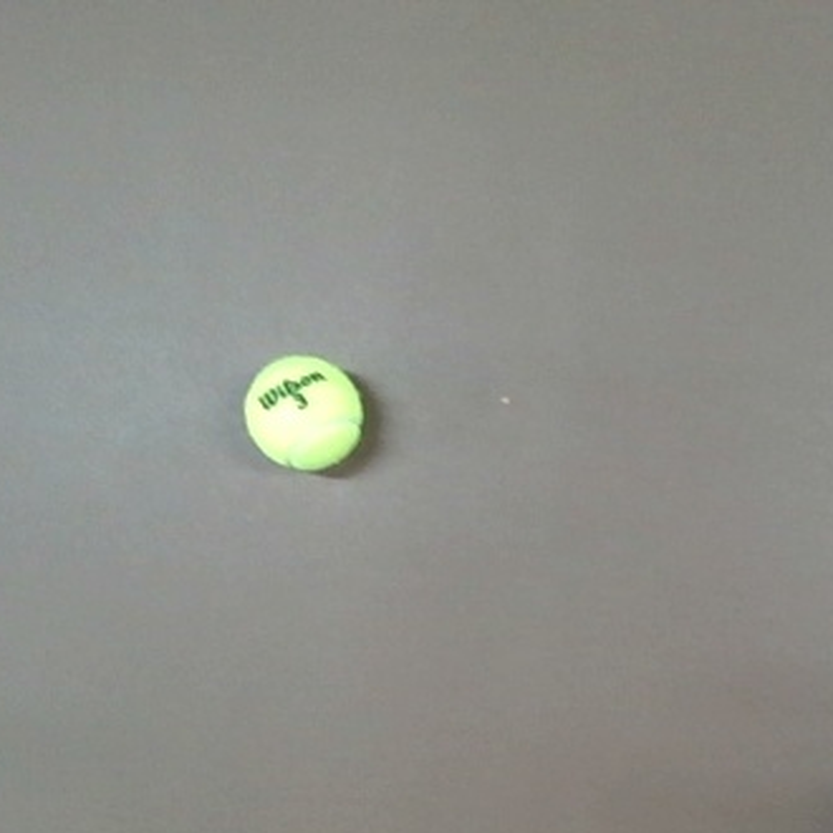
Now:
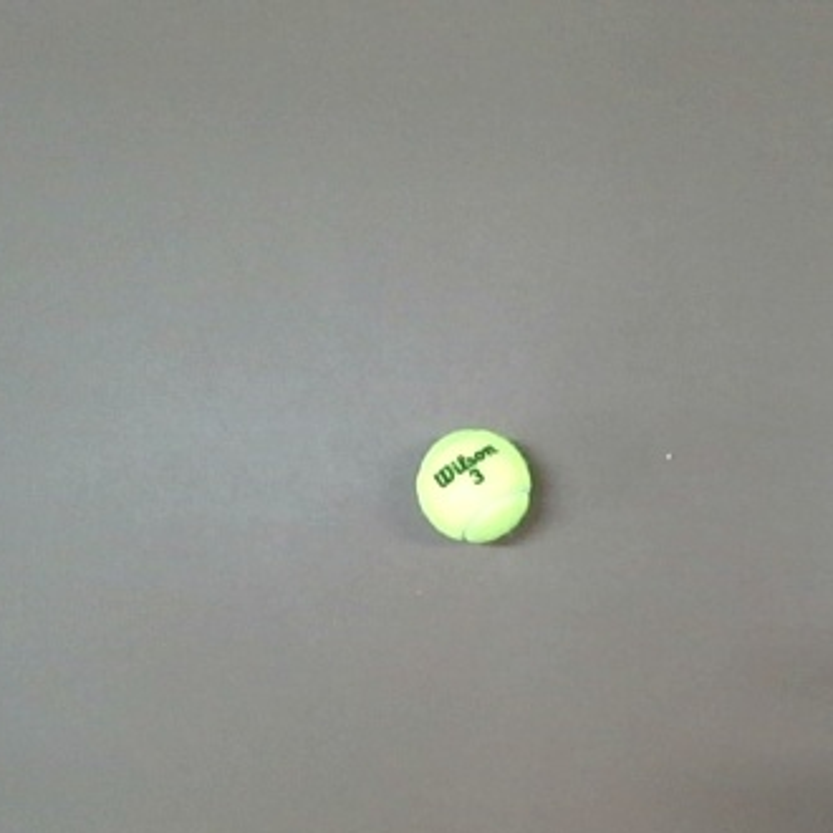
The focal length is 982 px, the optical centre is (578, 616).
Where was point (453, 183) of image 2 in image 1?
[305, 108]
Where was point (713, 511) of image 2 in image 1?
[545, 457]
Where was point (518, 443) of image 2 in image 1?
[352, 373]
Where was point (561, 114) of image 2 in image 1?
[418, 48]
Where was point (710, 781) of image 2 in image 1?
[528, 724]
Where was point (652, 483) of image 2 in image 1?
[487, 425]
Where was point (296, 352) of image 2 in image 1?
[138, 266]
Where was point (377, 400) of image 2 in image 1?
[217, 321]
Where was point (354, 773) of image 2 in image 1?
[175, 695]
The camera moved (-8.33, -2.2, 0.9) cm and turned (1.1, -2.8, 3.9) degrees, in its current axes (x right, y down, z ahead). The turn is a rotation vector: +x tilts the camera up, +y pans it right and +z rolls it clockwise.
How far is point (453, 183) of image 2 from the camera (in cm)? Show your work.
Match in image 1: (305, 108)
Lens distortion: small
Corrected for the turn = (305, 108) rotated by (-1.1, 2.8, -3.9) degrees = (326, 156)
Shift in x = 326 - 453 = -127 px
Pixels from centre = 326 - 578 = -252 px
Depth = (focal length * move right - pixels from centre * move ahead) / shift = (982 * (-8.33) - (-252) * 0.9) / (-127) = (-8180.06 - (-226.8)) / (-127) = -7953.26 / (-127) = 62.6 cm
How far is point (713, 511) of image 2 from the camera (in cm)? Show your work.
Match in image 1: (545, 457)
Lens distortion: small
Corrected for the turn = (545, 457) rotated by (-1.1, 2.8, -3.9) degrees = (583, 477)
Shift in x = 583 - 713 = -130 px
Pixels from centre = 583 - 578 = 5 px
Depth = (focal length * move right - pixels from centre * move ahead) / shift = (982 * (-8.33) - 5 * 0.9) / (-130) = (-8180.06 - 4.5) / (-130) = -8184.56 / (-130) = 63.0 cm
